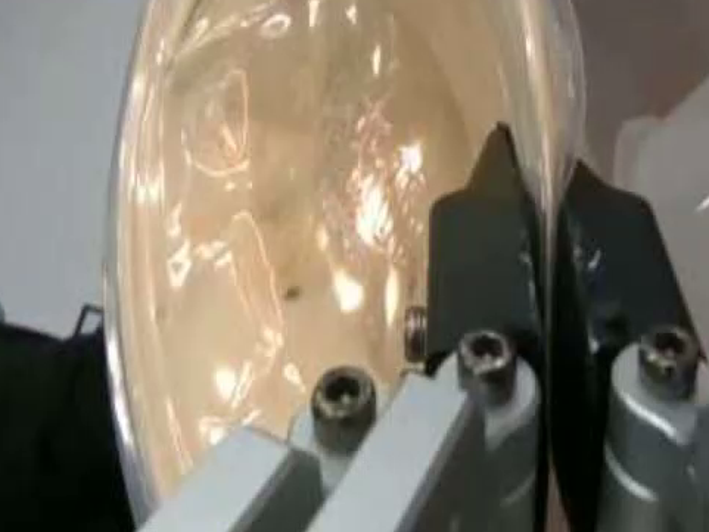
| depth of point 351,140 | 20.4 cm |
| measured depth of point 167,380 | 20.9 cm |
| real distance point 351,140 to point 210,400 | 6.5 cm |
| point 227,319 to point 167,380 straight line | 2.0 cm |
